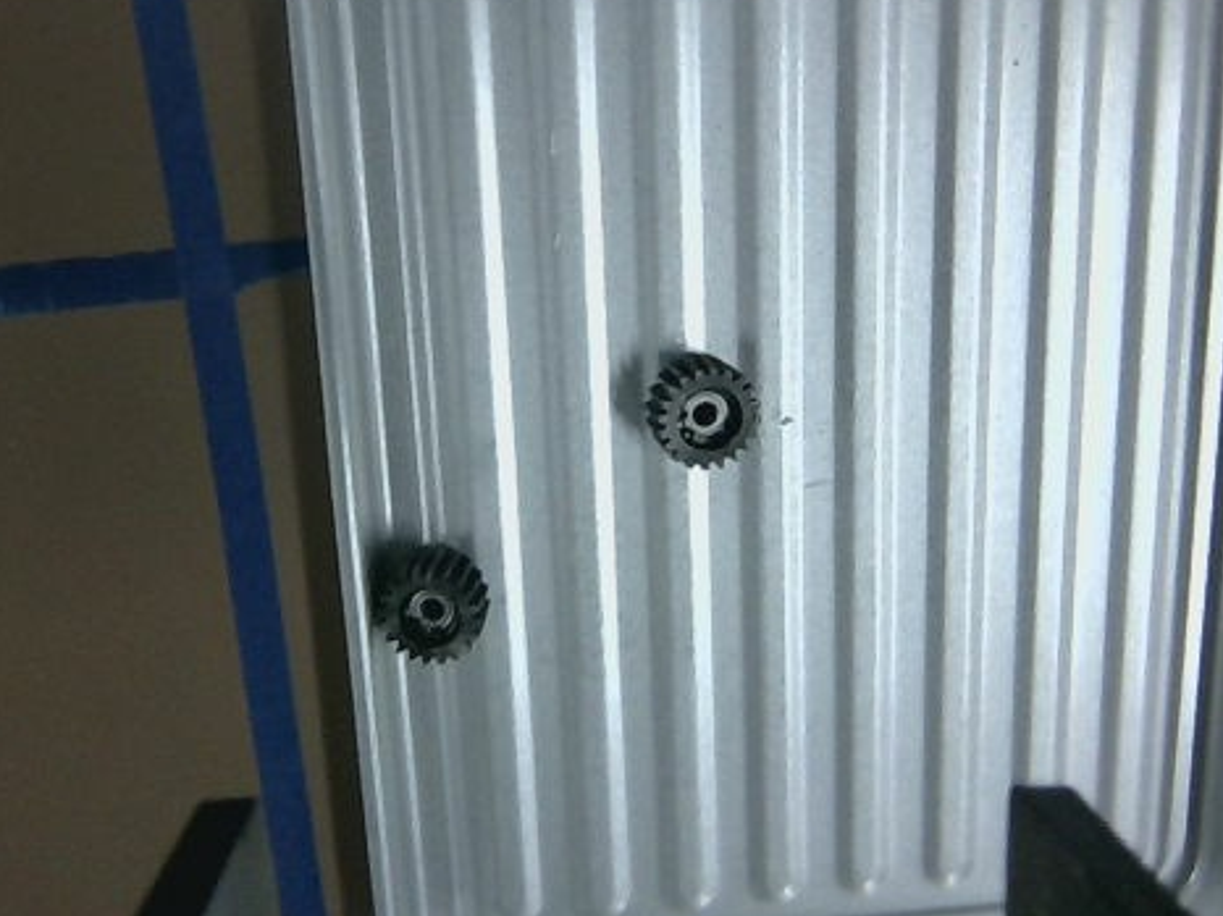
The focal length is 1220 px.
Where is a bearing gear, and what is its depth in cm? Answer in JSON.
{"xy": [704, 408], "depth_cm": 24.8}
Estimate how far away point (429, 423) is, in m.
0.251
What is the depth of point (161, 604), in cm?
25.8
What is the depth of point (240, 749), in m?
0.267
